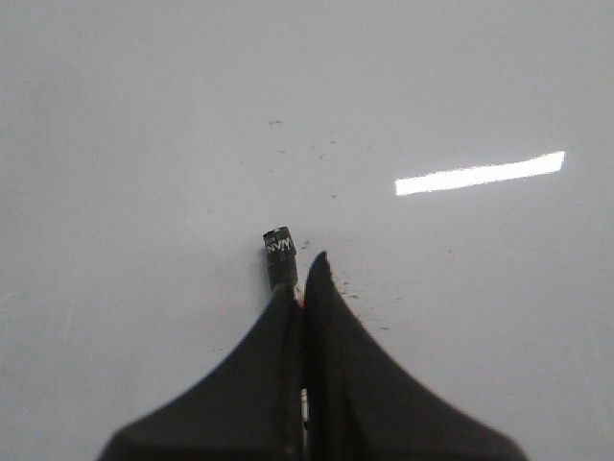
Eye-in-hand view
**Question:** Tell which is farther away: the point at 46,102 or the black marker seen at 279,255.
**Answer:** The point at 46,102

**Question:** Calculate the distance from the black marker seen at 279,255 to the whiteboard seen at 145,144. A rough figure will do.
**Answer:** ~138 mm

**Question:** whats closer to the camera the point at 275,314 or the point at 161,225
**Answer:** The point at 275,314

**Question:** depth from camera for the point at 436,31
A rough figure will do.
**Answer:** ~331 mm

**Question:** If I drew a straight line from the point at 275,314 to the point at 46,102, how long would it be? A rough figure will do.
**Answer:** ~342 mm

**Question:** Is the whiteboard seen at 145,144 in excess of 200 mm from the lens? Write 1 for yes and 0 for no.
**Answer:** 1

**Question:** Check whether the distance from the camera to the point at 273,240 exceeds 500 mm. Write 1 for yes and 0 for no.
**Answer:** 0

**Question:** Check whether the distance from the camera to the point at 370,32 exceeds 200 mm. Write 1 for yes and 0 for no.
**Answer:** 1

